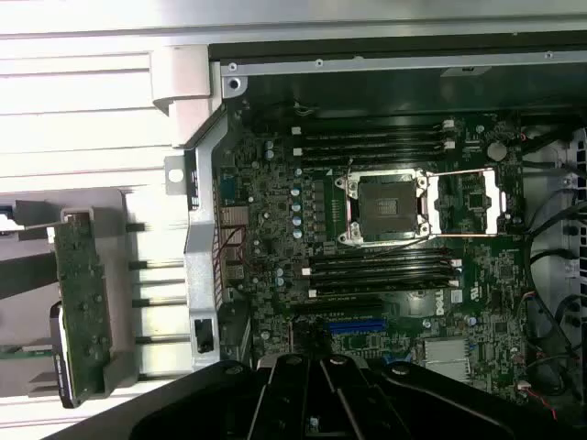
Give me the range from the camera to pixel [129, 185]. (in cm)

37.0

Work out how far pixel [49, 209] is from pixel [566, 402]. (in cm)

55.8

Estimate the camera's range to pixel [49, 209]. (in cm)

36.4

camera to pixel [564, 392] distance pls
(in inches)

14.2

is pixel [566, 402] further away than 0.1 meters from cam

Yep.

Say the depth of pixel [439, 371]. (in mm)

362

